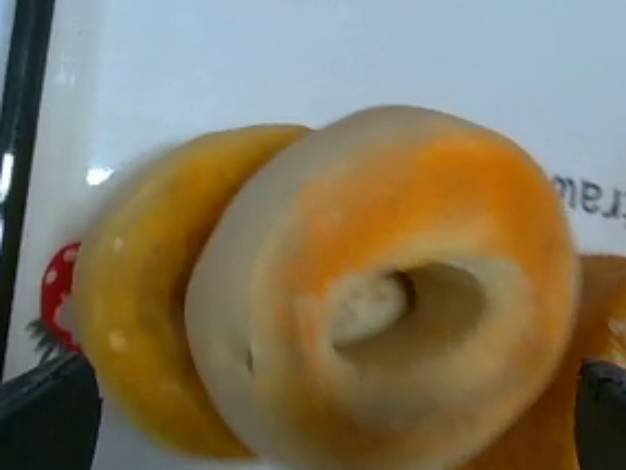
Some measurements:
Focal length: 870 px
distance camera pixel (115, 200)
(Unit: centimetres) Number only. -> 20.8
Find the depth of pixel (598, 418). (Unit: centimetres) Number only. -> 13.0
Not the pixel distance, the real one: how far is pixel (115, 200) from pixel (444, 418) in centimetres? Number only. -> 9.2
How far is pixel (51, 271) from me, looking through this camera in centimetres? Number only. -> 22.1
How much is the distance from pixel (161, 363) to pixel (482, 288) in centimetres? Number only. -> 7.5
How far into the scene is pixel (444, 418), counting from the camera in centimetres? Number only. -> 18.9
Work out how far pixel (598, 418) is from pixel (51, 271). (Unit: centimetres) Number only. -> 14.4
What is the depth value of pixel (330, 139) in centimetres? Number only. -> 18.1
